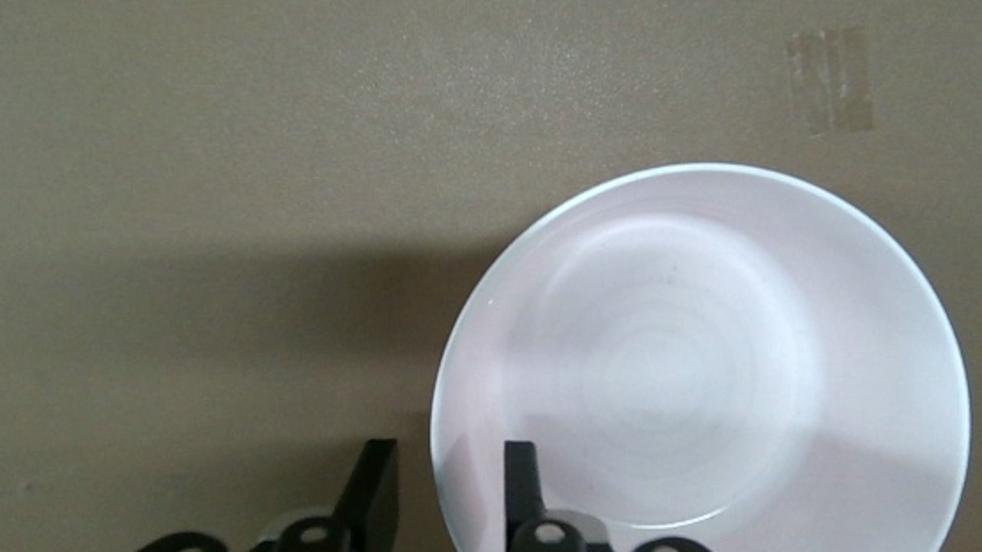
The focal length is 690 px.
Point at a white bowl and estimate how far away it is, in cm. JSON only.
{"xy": [724, 356], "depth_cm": 19.4}
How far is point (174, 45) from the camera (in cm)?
18.8
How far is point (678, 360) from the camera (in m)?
0.193
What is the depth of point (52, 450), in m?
0.192
